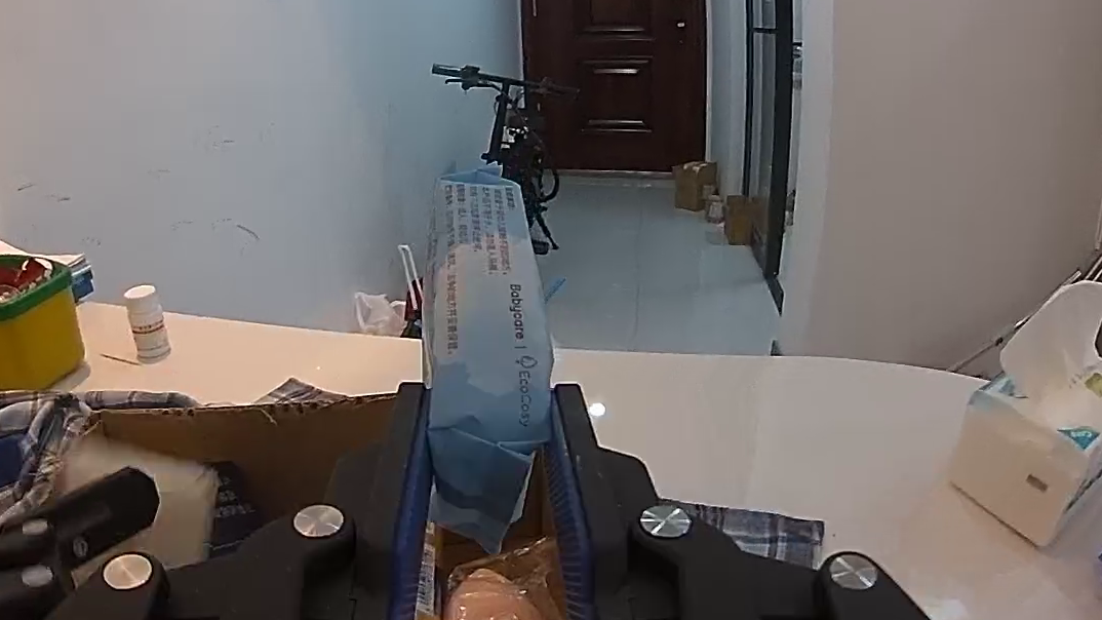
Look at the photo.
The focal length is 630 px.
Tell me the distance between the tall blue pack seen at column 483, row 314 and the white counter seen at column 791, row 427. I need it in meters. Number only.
0.333

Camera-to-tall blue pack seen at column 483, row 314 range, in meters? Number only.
0.124

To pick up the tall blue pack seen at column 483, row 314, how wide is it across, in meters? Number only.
0.024

